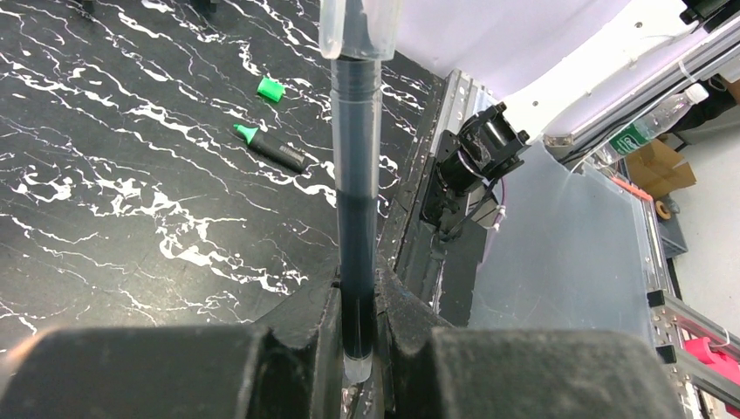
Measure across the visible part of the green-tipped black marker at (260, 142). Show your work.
True size ≈ 9.8 cm
Edges: (234, 128), (305, 166)
Size in the image = √((305 − 234)² + (166 − 128)²) = 81 px
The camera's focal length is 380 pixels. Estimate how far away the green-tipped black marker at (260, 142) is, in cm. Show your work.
Distance from the camera = focal length × true size / size in the image = 380 × 9.8 / 81 = 46.0 cm
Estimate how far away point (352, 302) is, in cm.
10.6
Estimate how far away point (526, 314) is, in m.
0.547
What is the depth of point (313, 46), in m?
0.610
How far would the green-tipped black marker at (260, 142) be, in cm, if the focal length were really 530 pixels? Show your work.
Distance from the camera = focal length × true size / size in the image = 530 × 9.8 / 81 = 64.1 cm
